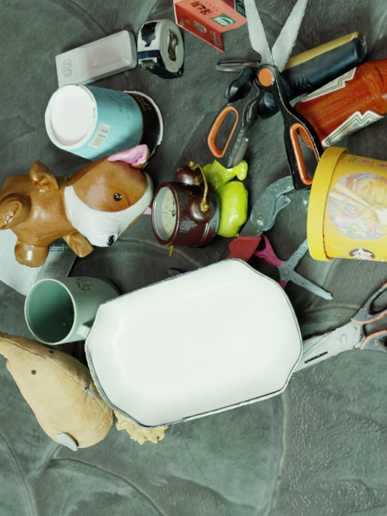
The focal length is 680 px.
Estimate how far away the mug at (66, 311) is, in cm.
86.6
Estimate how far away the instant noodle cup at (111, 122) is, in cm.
84.2
